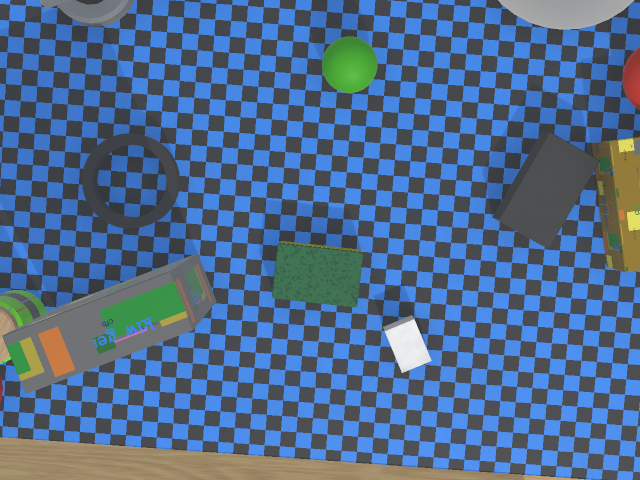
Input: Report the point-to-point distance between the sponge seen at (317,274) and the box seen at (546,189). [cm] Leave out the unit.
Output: 24.8
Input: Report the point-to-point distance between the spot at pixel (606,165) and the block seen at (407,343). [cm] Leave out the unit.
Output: 27.0
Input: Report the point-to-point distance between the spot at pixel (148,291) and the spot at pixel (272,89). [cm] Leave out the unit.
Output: 29.8
